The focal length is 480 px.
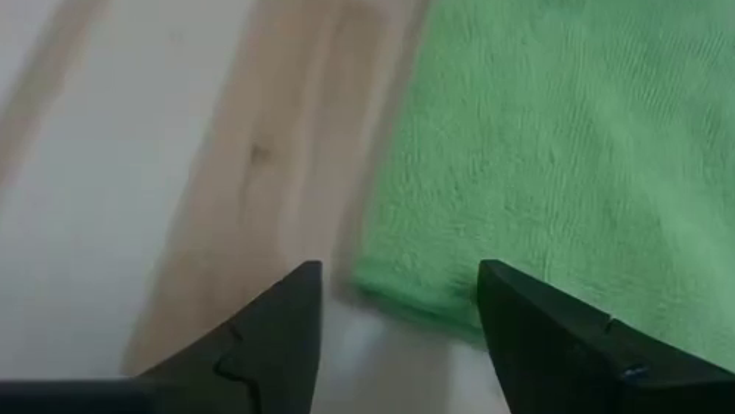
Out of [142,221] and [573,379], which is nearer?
[573,379]

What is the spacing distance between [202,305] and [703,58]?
0.587 ft

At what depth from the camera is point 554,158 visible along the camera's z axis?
5.46 inches

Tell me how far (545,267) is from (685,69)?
94 mm

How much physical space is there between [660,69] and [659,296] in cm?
7.8

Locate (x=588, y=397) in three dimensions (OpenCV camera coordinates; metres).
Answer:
(0.030, 0.026, 0.066)

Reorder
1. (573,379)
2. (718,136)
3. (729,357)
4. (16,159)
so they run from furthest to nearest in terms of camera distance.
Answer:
(718,136) > (729,357) > (16,159) > (573,379)

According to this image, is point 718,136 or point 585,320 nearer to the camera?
point 585,320

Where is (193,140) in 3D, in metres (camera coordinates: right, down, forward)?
(-0.044, -0.017, 0.118)

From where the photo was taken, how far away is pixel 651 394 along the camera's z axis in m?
0.054

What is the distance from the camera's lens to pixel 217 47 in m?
0.129

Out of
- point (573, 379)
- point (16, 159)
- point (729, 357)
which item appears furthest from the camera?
point (729, 357)

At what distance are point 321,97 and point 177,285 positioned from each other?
0.206ft

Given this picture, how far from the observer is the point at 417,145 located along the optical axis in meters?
0.132

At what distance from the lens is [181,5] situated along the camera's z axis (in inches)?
5.11

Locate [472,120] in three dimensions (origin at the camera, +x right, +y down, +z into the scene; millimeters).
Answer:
(30, -25, 138)

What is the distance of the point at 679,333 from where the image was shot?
128 millimetres

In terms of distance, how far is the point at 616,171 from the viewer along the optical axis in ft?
0.463

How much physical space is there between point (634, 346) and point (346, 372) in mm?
64

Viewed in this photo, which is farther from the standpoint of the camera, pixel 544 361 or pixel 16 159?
pixel 16 159

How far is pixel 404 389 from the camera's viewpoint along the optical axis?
114 millimetres

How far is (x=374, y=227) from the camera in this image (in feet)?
0.402

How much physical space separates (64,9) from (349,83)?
77 millimetres
